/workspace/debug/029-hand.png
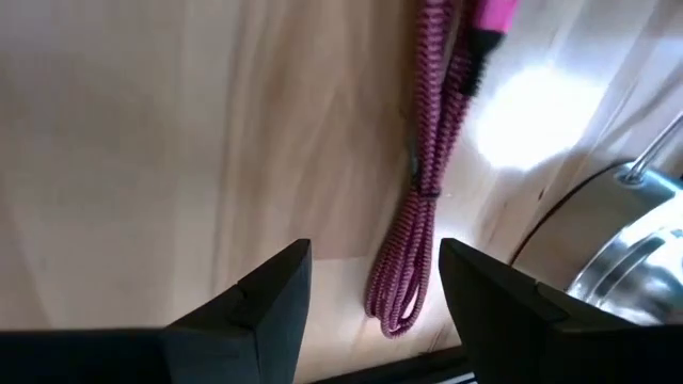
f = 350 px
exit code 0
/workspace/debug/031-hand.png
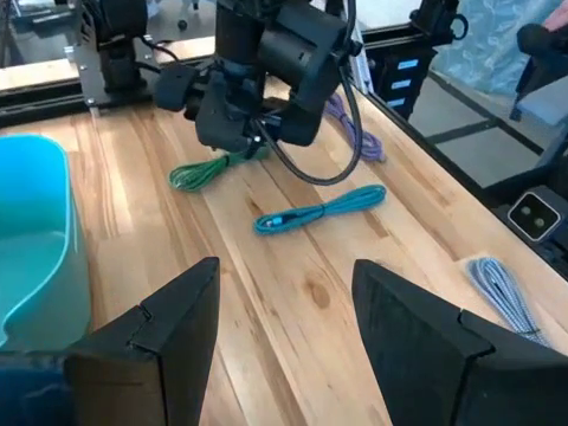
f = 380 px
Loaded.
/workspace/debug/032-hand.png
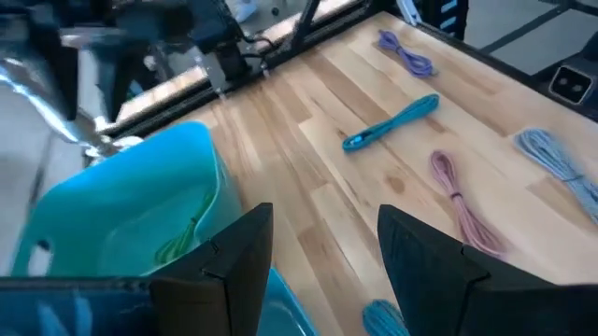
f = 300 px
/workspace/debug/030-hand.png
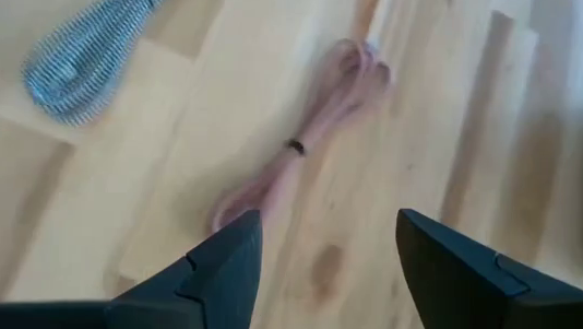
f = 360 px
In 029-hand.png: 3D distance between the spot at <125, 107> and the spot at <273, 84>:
3.9 cm.
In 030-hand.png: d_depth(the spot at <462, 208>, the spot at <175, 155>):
3.7 cm.
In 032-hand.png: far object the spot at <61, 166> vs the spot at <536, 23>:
The spot at <61, 166>.
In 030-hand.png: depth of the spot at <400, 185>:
23.1 cm.
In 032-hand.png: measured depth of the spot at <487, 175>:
38.0 cm.
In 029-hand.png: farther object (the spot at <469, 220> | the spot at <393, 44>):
The spot at <469, 220>.
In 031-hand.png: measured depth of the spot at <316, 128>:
43.0 cm.
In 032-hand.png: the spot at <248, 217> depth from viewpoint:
9.2 cm.
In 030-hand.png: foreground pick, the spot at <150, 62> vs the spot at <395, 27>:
The spot at <150, 62>.
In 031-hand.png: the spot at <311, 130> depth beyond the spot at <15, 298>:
8.4 cm.
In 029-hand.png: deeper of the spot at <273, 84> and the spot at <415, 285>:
The spot at <415, 285>.
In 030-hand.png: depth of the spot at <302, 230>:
21.4 cm.
